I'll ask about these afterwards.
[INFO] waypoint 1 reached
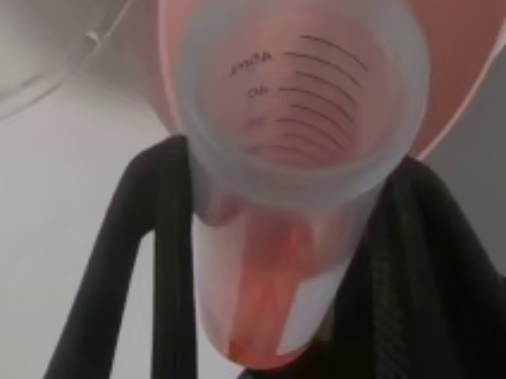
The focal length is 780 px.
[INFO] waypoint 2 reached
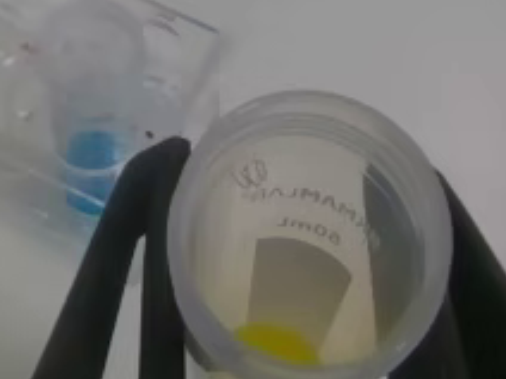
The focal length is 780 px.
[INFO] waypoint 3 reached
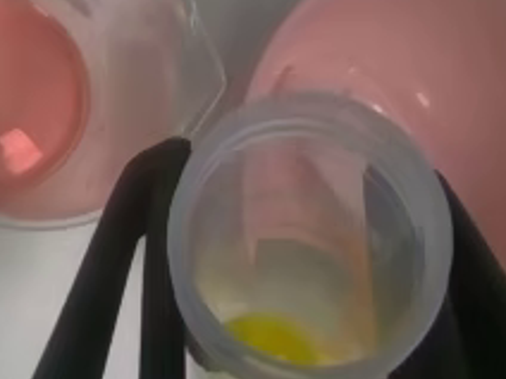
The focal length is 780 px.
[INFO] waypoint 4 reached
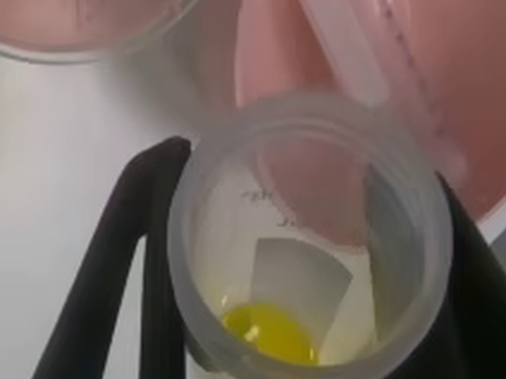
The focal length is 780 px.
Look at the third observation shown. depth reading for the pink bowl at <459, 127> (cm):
32.3
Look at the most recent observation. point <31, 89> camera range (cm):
26.4
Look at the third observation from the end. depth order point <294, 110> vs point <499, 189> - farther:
point <499, 189>
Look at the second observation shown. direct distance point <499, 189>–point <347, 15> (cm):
11.1
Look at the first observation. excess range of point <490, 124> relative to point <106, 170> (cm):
30.1
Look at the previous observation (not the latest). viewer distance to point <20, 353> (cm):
27.6
